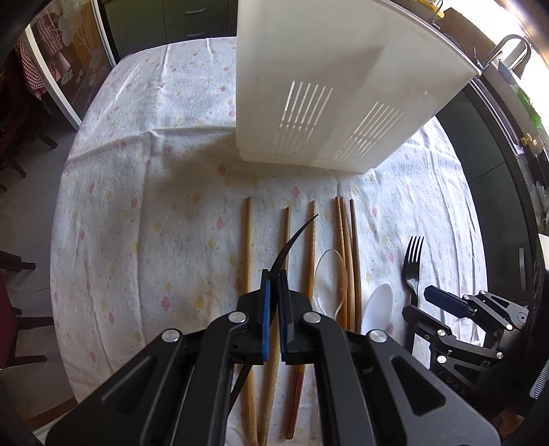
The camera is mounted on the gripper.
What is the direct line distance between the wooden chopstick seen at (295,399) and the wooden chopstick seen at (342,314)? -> Somewhere around 0.086 meters.
